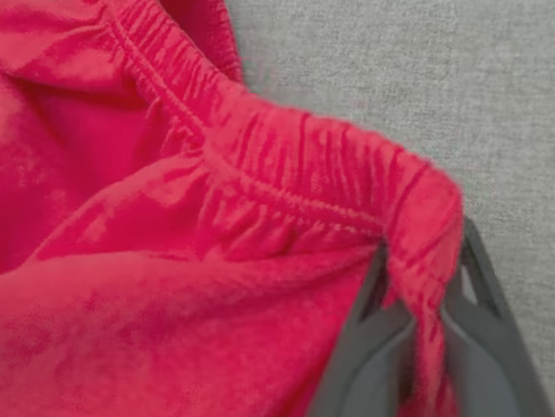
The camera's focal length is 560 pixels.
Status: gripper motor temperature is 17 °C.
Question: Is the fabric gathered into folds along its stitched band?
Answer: Yes, the fabric is gathered into folds along the stitched band.

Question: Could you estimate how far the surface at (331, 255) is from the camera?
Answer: From the viewpoint of this photo, the surface at (331, 255) is 13.7 cm away.

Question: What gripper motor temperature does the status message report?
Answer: 17 °C

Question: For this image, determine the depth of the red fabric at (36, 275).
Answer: The red fabric at (36, 275) lies at roughly 15.2 cm from the camera.

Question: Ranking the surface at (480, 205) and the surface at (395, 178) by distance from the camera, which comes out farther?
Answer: Comparing the surface at (480, 205) with the surface at (395, 178), the object at greater depth is the surface at (480, 205).

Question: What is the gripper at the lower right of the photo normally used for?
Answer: It is normally used for grasping and holding objects.

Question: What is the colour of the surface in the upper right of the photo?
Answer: The surface in the upper right is grey.

